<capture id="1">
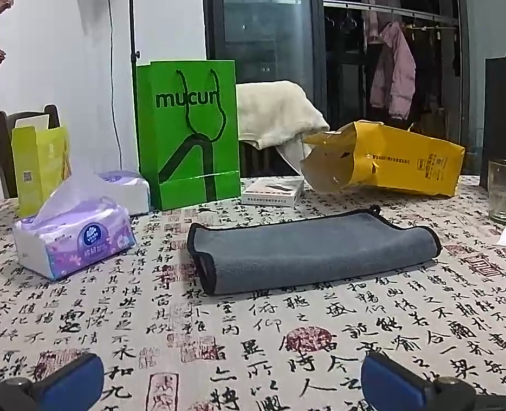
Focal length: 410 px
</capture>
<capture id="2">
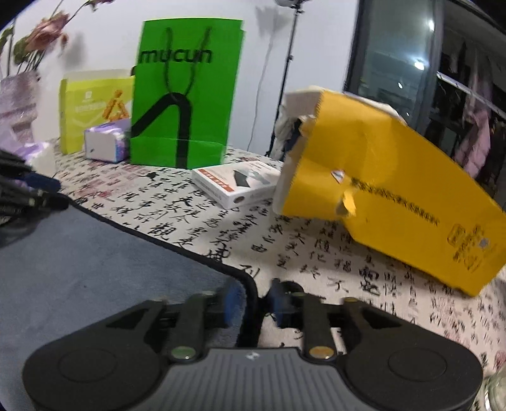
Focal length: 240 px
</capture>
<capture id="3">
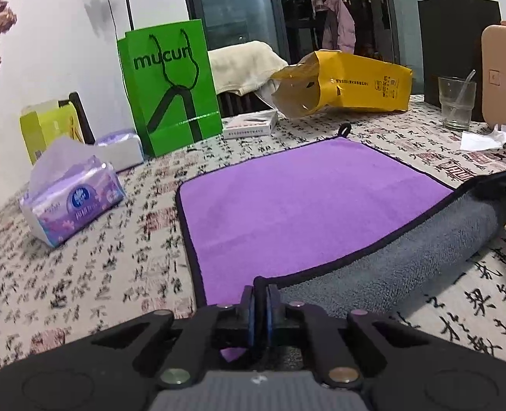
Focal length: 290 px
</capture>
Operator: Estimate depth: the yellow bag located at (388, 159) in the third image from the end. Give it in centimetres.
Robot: 70.3
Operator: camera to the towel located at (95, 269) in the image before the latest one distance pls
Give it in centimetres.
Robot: 15.9
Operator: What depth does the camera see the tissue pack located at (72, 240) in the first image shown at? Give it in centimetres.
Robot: 45.8
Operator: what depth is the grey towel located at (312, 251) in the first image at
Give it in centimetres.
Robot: 47.5
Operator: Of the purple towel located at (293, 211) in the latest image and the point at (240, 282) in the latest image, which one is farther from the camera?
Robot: purple towel located at (293, 211) in the latest image
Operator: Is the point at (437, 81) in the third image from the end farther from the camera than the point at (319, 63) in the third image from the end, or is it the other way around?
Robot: point at (437, 81) in the third image from the end
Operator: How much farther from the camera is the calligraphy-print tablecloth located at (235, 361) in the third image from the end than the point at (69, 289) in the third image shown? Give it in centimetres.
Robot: 7.0
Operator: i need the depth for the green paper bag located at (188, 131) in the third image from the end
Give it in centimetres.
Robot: 73.0
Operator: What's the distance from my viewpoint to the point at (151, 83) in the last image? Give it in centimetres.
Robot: 51.3
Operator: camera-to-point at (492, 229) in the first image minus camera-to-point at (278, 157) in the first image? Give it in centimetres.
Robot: -111.3
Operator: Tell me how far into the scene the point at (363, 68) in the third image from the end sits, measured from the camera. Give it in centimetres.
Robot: 359.1
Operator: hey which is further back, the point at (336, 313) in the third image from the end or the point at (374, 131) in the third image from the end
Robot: point at (374, 131) in the third image from the end
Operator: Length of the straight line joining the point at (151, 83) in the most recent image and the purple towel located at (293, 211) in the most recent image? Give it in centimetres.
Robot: 41.8
